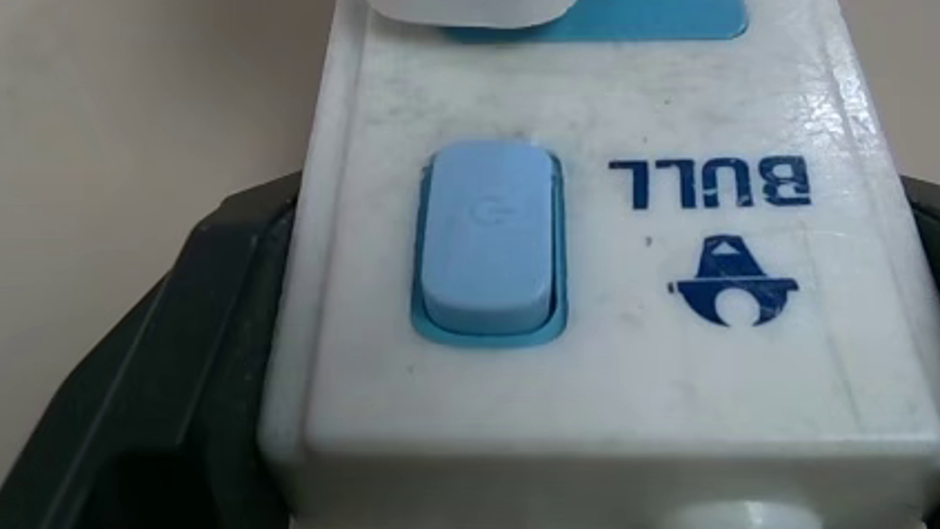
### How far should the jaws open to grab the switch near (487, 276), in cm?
1.2 cm

